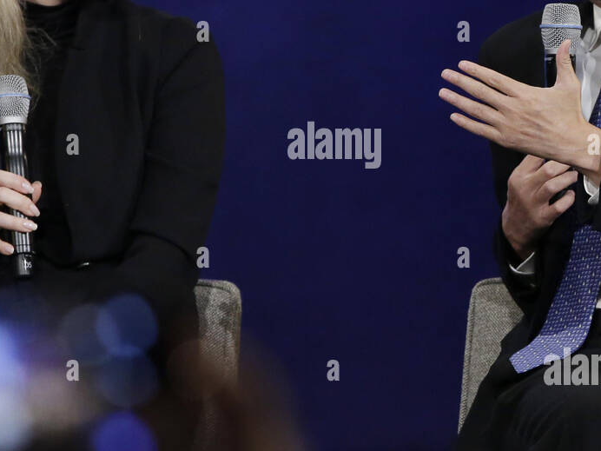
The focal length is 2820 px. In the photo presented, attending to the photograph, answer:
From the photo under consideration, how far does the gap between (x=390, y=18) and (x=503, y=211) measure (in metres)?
1.71

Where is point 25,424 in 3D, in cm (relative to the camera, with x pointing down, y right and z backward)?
(36, -50, -517)

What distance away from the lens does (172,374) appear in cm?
548

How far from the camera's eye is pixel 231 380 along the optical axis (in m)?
5.60

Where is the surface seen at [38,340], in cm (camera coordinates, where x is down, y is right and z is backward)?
(21, -49, -530)

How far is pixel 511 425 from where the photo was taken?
538 centimetres

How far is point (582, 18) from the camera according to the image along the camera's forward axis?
5793 mm

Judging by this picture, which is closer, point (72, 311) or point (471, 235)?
point (72, 311)

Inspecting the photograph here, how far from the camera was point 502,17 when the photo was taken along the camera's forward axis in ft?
23.9

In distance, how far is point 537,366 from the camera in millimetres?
5374

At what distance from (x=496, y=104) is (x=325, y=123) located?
211cm

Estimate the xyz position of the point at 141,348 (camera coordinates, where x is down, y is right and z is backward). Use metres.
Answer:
(0.23, -0.30, -5.40)

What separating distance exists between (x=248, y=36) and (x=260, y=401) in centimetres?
100

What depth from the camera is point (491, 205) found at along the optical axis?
24.4 feet

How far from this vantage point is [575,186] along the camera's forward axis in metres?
5.45

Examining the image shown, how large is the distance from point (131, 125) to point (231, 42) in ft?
5.27

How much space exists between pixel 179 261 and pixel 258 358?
5.44ft

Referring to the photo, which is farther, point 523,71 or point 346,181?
point 346,181

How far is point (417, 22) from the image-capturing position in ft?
24.0

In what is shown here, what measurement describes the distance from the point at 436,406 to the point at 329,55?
3.11 feet
